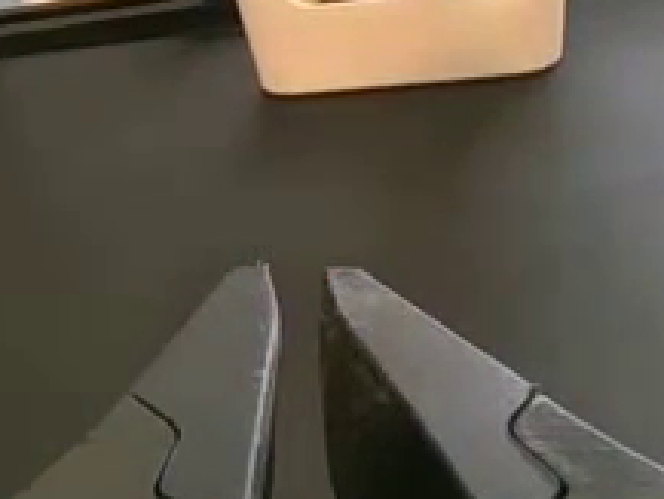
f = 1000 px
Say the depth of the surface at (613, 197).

Looks like 18.4 in.

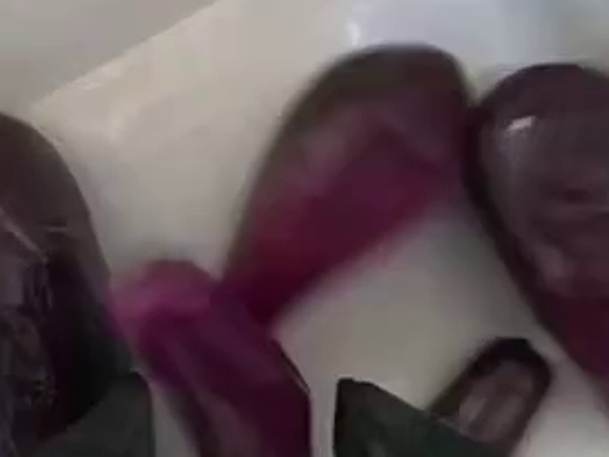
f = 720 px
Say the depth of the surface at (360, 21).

Looks like 5.3 in.

